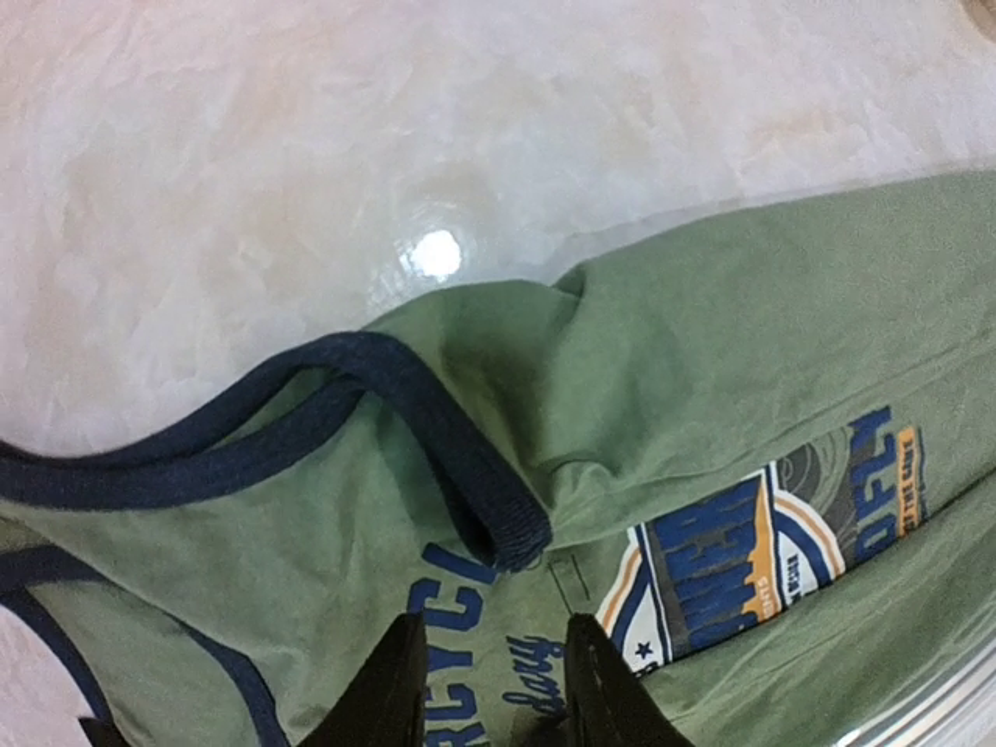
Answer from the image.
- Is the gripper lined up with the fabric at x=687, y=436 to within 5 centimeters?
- No
